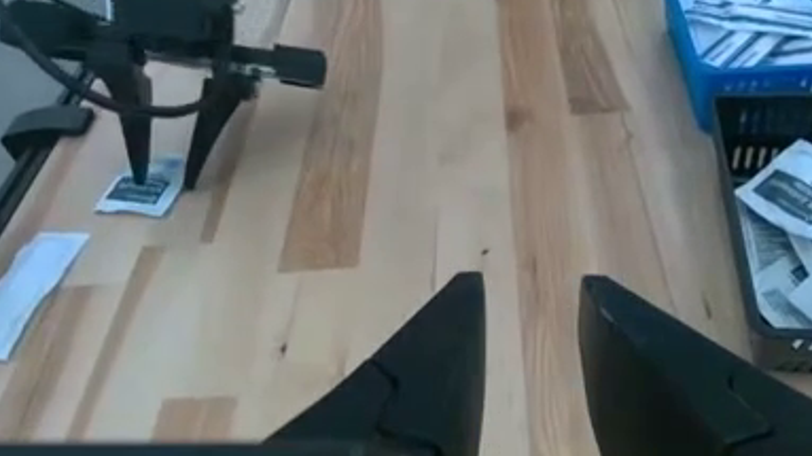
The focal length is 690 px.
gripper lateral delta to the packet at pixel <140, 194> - Left: 22.0cm
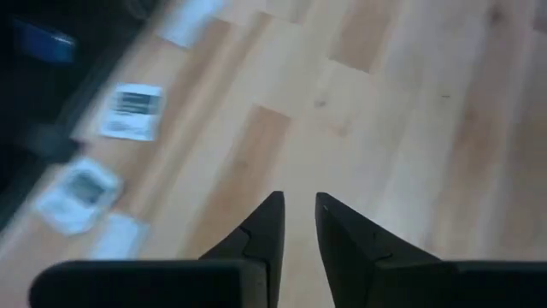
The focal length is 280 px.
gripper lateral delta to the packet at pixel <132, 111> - Left: 14.6cm
